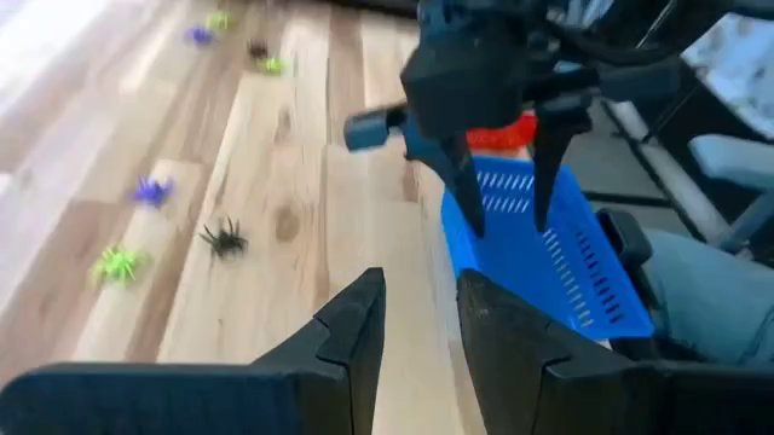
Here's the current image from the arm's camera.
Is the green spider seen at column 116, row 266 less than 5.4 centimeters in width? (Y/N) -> Y
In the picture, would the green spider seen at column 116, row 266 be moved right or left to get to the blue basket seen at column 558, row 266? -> right
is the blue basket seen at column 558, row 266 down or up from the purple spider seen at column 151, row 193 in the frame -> down
